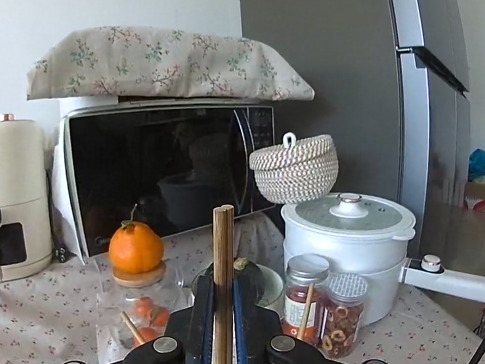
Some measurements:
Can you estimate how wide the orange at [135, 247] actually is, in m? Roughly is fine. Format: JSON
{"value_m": 0.08}

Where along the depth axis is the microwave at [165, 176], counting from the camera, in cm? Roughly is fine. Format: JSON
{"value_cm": 56}

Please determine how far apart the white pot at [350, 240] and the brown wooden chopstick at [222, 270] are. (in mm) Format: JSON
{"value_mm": 328}

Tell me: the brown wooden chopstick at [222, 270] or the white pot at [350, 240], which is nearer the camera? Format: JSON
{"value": "brown wooden chopstick"}

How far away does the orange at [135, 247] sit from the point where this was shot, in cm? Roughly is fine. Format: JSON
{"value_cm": 40}

